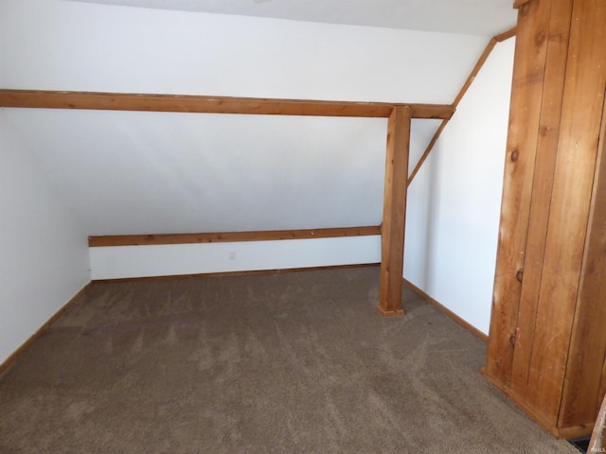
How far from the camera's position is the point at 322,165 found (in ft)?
11.3

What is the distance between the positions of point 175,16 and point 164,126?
0.85m

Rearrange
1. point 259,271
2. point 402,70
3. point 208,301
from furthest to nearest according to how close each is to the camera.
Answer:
1. point 259,271
2. point 208,301
3. point 402,70

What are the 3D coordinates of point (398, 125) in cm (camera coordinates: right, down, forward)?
(73, -78, 291)

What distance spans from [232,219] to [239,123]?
54.3 inches

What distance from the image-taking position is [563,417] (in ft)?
5.86

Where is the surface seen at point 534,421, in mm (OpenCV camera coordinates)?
(1158, 973, 1906)

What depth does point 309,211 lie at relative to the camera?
13.3ft

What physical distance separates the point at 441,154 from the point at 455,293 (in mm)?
1185

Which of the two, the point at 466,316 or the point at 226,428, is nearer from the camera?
the point at 226,428

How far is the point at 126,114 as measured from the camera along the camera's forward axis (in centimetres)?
263

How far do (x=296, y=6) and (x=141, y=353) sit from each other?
7.79ft

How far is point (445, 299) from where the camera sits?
332 cm

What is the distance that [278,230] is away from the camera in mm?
4316

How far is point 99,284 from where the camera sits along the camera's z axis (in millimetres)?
3994

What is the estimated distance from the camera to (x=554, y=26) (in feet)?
5.71

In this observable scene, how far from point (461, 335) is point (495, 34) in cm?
213

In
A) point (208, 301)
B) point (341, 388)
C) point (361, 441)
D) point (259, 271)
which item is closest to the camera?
point (361, 441)

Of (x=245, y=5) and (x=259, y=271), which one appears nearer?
(x=245, y=5)

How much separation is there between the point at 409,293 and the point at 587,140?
2421 millimetres

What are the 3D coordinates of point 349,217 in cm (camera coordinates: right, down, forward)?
(53, -11, 431)

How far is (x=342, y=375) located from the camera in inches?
91.9

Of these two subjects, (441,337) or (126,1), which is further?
(441,337)
